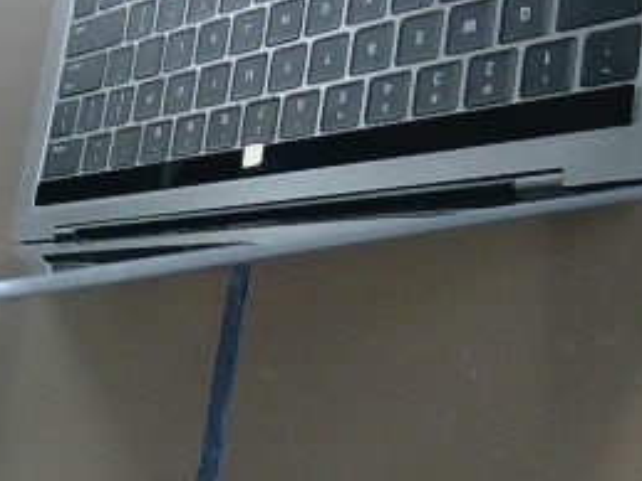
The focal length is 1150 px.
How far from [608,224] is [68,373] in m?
0.236

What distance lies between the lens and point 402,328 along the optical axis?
1.143 feet

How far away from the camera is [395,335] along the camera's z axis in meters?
0.349

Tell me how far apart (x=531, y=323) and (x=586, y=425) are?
0.109 feet

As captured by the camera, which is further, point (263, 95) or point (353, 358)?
point (263, 95)

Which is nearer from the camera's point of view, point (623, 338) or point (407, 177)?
point (623, 338)

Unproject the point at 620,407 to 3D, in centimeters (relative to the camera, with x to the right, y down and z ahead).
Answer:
(7.6, 4.3, 29.5)

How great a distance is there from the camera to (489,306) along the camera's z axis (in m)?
0.330

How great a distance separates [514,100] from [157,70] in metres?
0.173

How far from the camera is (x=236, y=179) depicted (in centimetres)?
40.4

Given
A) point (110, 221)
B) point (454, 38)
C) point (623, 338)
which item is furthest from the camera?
point (110, 221)

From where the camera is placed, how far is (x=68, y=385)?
0.453m

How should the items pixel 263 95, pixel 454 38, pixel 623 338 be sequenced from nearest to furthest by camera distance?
pixel 623 338 → pixel 454 38 → pixel 263 95

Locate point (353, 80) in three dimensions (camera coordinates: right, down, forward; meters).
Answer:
(0.010, -0.052, 0.379)

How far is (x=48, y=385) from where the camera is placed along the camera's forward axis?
0.463 meters

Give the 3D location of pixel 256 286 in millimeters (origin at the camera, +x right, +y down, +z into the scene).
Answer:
(-22, 16, 396)

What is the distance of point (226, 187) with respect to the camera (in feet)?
1.334

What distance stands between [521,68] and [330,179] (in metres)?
0.073

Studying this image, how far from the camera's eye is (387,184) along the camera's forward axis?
357 mm

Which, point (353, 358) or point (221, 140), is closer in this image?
point (353, 358)

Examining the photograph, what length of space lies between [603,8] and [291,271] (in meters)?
0.131

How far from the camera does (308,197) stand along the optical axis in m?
0.379

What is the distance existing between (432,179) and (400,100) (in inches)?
1.28
